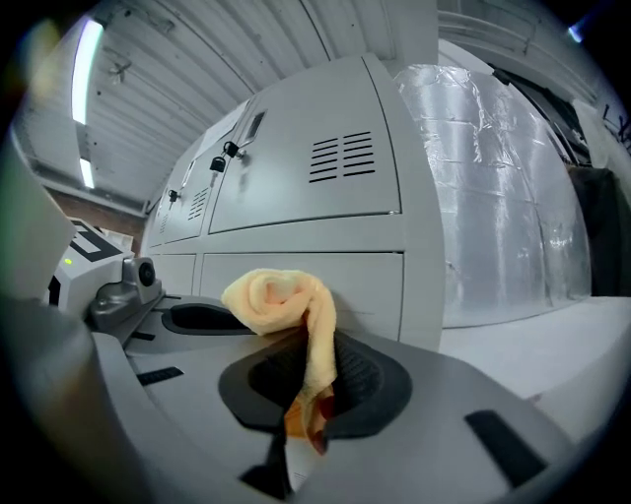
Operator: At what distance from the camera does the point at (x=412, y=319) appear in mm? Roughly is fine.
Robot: 89 mm.
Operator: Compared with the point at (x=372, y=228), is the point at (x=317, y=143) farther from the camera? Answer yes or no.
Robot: Yes
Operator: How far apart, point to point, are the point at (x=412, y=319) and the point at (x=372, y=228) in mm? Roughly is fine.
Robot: Best guess: 73 mm.
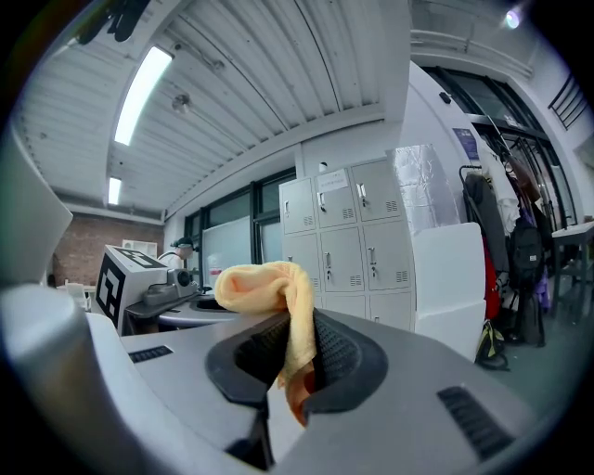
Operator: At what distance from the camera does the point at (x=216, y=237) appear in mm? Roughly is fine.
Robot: 2756 mm.
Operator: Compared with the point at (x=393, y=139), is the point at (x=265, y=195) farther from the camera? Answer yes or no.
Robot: Yes
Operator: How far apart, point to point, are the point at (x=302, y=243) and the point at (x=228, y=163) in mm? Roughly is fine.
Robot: Best guess: 2183 mm.
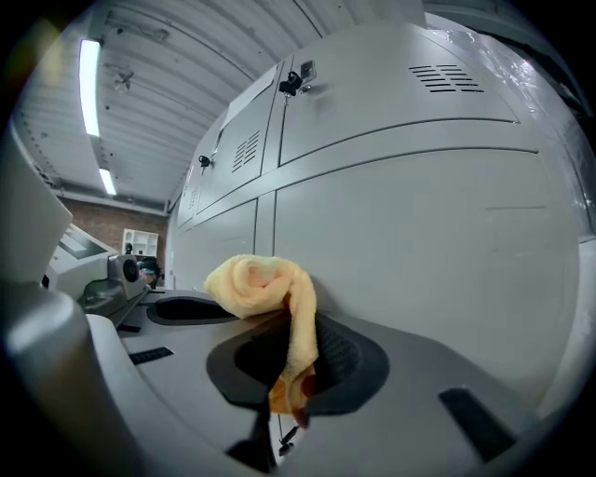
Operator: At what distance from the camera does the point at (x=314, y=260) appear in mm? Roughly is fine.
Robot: 112 mm.
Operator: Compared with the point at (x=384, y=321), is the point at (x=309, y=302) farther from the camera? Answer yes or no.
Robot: Yes
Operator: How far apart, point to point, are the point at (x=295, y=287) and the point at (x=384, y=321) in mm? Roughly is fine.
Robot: Best guess: 67 mm.
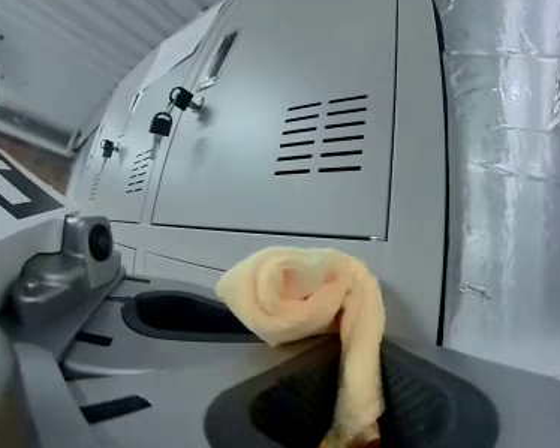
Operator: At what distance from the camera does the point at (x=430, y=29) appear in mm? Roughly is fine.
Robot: 113 mm.
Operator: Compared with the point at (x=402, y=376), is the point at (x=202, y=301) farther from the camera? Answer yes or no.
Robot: Yes
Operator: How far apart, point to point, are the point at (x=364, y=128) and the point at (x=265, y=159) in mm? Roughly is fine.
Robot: Best guess: 78 mm.
